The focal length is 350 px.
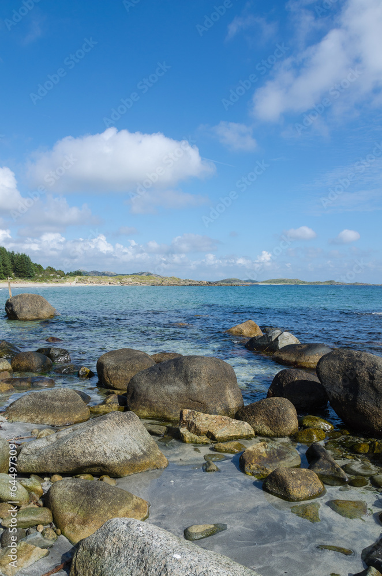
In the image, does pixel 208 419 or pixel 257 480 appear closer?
pixel 257 480

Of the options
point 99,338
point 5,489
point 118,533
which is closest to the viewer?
point 118,533

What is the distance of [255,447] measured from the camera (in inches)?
222

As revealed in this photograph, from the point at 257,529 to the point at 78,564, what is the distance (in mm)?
1944

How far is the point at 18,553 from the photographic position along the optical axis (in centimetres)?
333

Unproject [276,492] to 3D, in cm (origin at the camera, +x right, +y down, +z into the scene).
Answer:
(113, 270, 460)

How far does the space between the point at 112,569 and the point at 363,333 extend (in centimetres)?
1956

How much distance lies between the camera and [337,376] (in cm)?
743

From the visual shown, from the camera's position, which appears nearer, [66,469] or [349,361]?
[66,469]

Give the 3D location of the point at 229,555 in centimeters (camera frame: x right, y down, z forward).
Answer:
(39, 269, 350)

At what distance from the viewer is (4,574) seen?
314cm

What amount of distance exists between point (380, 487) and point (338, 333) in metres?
15.6

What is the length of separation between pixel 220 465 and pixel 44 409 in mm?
3847

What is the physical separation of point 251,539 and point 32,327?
837 inches

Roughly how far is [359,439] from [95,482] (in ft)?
16.6

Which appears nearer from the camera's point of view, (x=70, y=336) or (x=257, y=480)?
(x=257, y=480)

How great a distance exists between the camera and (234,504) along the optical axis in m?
4.42

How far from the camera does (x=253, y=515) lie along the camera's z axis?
4172mm

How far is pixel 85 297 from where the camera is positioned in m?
53.5

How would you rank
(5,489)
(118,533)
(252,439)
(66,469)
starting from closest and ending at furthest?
1. (118,533)
2. (5,489)
3. (66,469)
4. (252,439)

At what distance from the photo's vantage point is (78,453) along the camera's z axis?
194 inches

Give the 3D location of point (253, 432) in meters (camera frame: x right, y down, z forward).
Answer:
(1.17, 2.73, 6.58)

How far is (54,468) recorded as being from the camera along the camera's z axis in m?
4.96
